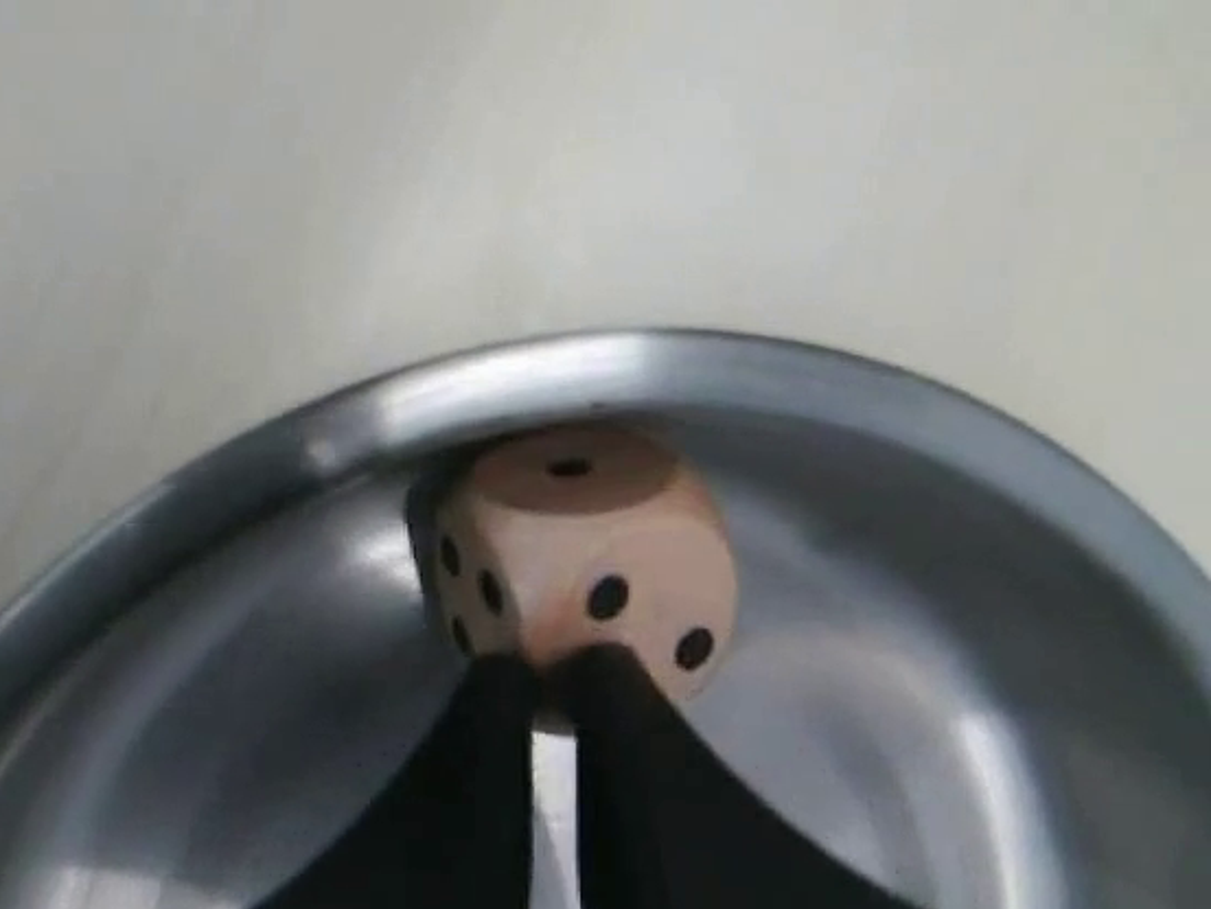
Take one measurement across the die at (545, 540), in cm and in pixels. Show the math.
True size: about 3.6 cm
Edges: (437, 515), (735, 585)
Size in pixels = sqrt((735 - 437)^2 + (585 - 515)^2) = 306 px
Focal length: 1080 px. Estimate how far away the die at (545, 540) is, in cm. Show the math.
Distance from the camera = focal length * true size / size in pixels = 1080 * 3.6 / 306 = 12.7 cm
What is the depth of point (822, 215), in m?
0.163
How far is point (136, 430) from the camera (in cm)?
14.1
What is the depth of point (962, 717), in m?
0.162
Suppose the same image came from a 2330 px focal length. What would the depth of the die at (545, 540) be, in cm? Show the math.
Distance from the camera = focal length * true size / size in pixels = 2330 * 3.6 / 306 = 27.4 cm
